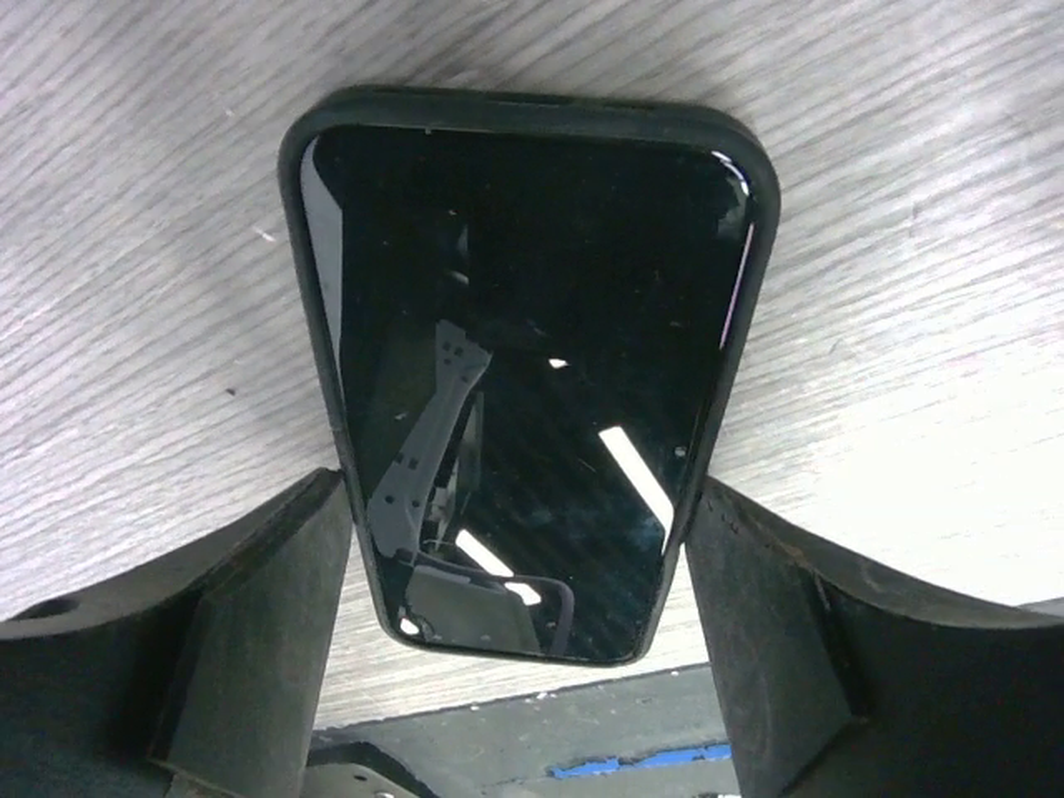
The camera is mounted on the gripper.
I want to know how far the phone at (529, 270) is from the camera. That's 0.103 m.
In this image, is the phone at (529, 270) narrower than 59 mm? No
